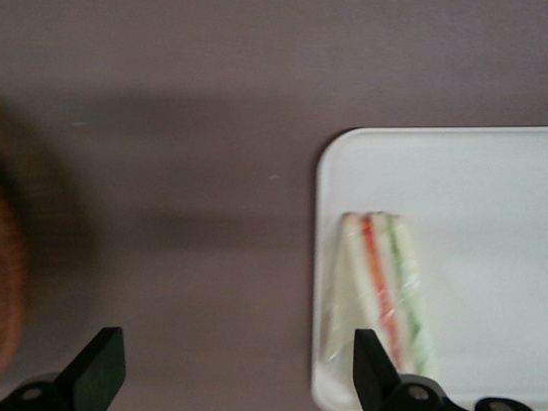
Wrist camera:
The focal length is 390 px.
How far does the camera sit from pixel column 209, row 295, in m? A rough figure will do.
0.34 m
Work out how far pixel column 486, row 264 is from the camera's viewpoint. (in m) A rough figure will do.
0.33 m
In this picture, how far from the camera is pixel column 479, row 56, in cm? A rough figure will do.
28 cm
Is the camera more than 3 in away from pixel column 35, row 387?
Yes
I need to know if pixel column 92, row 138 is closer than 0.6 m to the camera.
Yes
